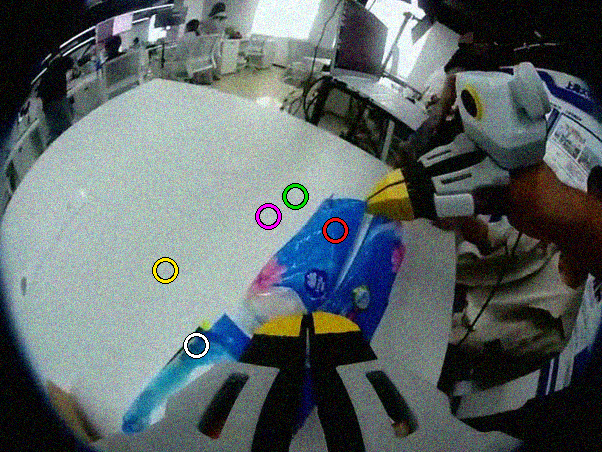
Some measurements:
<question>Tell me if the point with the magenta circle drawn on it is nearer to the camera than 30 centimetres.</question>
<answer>yes</answer>
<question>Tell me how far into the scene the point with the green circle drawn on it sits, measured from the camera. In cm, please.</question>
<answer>about 26.7 centimetres</answer>
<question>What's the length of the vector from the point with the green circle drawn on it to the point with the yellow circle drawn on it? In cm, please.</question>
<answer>about 18.7 centimetres</answer>
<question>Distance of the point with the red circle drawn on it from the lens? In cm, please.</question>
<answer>about 13.9 centimetres</answer>
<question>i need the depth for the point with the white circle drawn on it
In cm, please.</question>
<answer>about 11.0 centimetres</answer>
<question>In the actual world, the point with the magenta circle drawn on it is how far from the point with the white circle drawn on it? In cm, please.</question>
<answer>about 16.4 centimetres</answer>
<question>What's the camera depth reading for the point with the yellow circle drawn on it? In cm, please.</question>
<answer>about 16.2 centimetres</answer>
